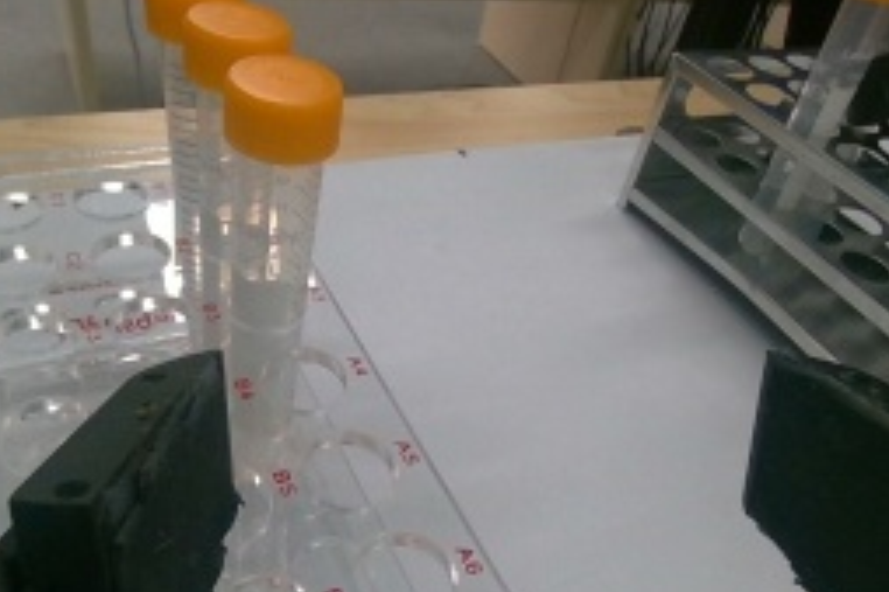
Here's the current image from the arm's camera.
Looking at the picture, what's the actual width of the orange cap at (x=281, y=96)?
Somewhere near 2.0 centimeters.
